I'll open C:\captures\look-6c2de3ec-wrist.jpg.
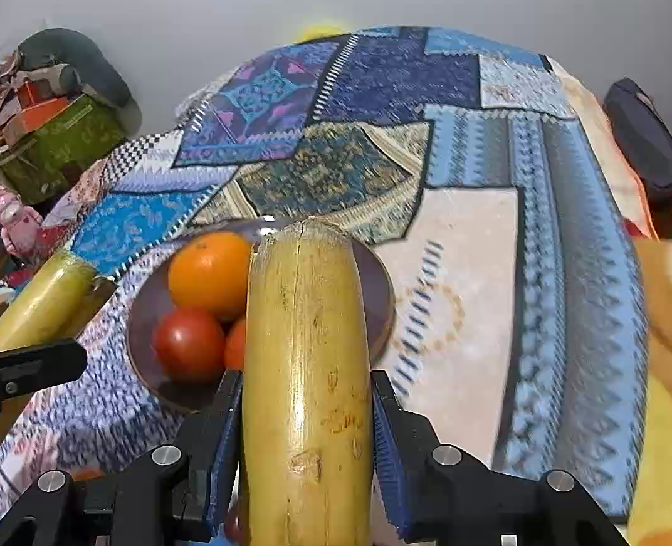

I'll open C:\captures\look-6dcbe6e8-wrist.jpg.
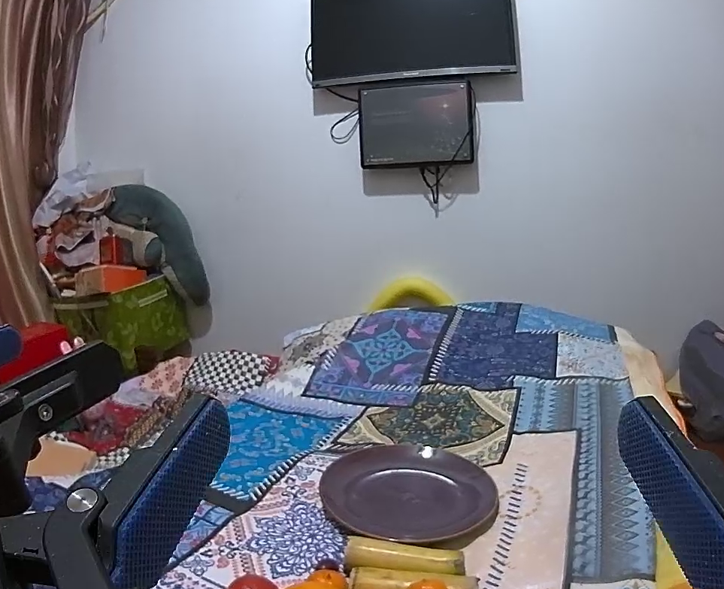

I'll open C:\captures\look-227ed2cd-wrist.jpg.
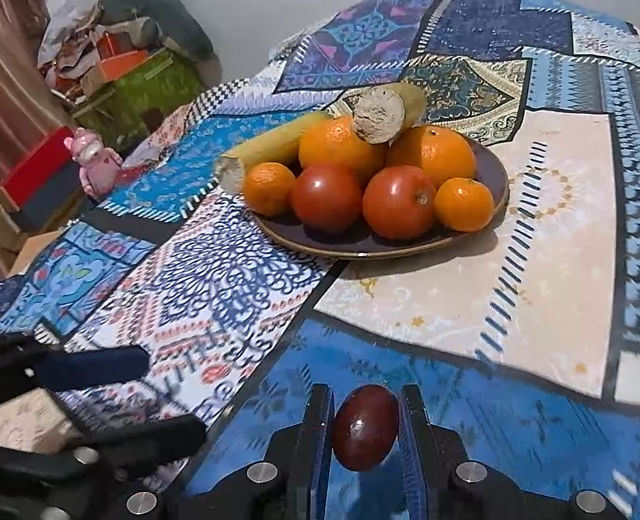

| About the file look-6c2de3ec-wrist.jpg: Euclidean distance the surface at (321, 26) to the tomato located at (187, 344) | 1.311 meters. |
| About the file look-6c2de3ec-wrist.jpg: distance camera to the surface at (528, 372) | 0.190 meters. |
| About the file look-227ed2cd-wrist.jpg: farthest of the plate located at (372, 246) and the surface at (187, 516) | The plate located at (372, 246). |
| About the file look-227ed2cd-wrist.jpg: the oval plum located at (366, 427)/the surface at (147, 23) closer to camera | The oval plum located at (366, 427). |
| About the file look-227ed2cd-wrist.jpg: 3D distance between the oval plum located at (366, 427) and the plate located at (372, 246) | 0.150 meters. |
